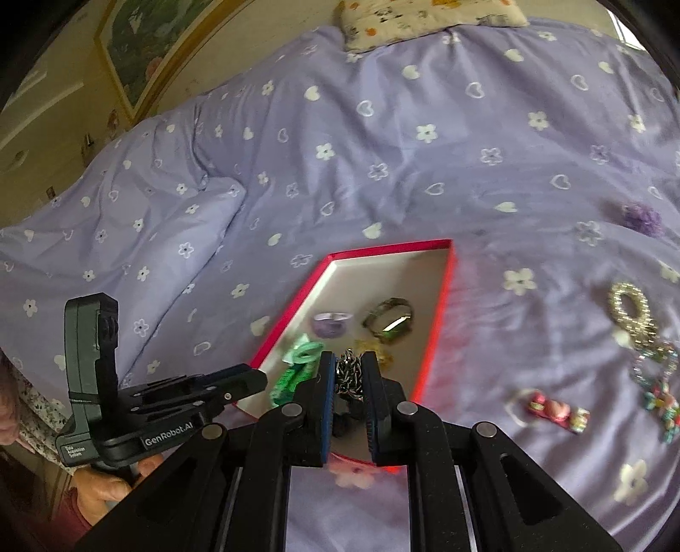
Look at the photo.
Can you tell if the spot at pixel (250, 225) is closer to the camera than the spot at pixel (145, 409)? Return a boolean.
Answer:
false
Let me know the depth of the spot at pixel (160, 346).
Answer:
approx. 47.7 centimetres
How much farther off is the spot at pixel (371, 227) than the spot at pixel (408, 385)?
Answer:
approx. 25.0 centimetres
How far away does the spot at pixel (238, 228) sit from the point where this was shot?
Answer:
approx. 71.8 centimetres
